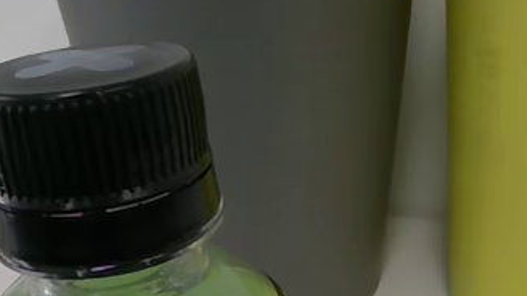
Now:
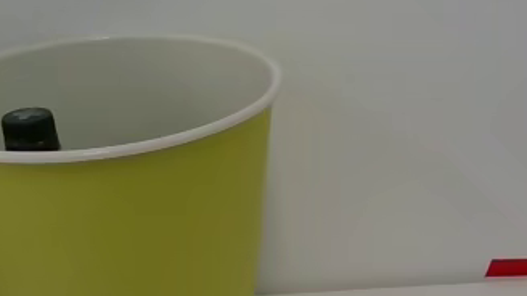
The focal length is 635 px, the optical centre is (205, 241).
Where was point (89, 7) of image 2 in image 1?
out of view
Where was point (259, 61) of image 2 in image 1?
out of view
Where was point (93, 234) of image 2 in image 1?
out of view
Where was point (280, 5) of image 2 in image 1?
out of view
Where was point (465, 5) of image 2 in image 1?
out of view
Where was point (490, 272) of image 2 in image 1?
out of view
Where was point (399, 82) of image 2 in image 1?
out of view
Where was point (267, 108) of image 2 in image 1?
out of view
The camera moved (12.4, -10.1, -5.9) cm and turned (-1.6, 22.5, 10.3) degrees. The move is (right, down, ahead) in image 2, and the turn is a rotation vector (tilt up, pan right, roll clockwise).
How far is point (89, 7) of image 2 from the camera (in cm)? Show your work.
Same point in image 1: out of view, so can't triangulate
Estimated depth ≈ 43.2 cm
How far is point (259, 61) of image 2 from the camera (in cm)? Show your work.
Same point in image 1: out of view, so can't triangulate
Estimated depth ≈ 38.5 cm
